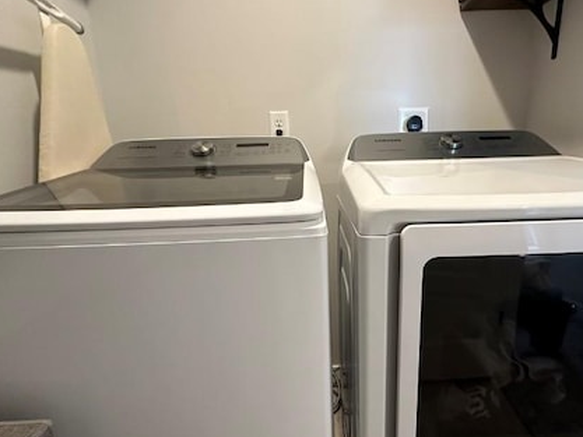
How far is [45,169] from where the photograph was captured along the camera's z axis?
1.24 m

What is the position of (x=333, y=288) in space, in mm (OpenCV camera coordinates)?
(176, 290, 1756)

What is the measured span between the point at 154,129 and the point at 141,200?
101cm

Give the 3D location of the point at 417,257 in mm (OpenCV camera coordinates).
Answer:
(223, 70, 747)

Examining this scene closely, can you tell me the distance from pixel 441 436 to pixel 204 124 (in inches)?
55.6

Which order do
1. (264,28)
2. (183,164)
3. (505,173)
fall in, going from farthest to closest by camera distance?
(264,28)
(183,164)
(505,173)

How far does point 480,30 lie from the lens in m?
1.69

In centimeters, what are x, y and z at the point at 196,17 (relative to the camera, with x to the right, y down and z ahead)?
(-34, -74, 171)

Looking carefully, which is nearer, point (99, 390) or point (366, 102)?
point (99, 390)

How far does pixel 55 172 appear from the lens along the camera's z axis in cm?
125

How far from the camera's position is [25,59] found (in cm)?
136

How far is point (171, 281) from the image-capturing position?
78cm

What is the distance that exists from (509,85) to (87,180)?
1.56 meters

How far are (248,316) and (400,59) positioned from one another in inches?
51.8

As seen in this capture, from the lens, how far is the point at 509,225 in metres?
0.74

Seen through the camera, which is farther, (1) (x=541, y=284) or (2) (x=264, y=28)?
(2) (x=264, y=28)

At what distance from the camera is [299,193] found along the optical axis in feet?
2.84

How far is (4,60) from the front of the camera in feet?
4.17

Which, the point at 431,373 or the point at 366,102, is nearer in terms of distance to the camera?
the point at 431,373

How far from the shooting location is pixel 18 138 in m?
1.29

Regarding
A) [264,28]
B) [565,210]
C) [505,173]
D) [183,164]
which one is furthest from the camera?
[264,28]

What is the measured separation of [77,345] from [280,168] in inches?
25.4

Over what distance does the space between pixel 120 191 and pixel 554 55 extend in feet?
4.97
